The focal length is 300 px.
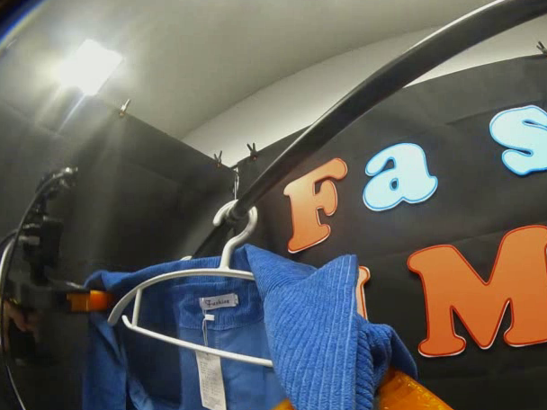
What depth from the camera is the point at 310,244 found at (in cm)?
99.0

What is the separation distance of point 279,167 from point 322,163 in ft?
2.959

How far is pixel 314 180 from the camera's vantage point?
1.111m

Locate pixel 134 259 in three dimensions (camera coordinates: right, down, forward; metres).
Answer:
(-0.533, 0.205, 0.981)

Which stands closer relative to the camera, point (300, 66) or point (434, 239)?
point (434, 239)

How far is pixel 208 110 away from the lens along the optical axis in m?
2.607

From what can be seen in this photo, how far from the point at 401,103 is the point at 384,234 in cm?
58.9

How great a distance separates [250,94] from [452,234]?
2.312 m

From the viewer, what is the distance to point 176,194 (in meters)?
1.194

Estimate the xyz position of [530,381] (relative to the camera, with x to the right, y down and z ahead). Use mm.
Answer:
(546, 452, 331)

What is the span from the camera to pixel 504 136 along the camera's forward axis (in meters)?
0.619

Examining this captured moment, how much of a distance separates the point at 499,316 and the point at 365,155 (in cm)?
73.5

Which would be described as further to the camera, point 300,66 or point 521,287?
point 300,66

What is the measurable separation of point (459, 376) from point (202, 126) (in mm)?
2952

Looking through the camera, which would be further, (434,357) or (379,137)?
(379,137)

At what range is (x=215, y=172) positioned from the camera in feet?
4.498

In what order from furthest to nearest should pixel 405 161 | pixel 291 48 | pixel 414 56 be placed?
pixel 291 48, pixel 405 161, pixel 414 56

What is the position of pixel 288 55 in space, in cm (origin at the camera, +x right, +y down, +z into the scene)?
(2.9, -139.7, 210.3)

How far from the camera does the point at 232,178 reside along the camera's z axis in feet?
4.689

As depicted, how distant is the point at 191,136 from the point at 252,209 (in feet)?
9.217

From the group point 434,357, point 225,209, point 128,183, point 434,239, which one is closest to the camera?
point 225,209

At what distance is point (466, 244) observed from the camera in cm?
60.1

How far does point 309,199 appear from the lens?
3.568 ft
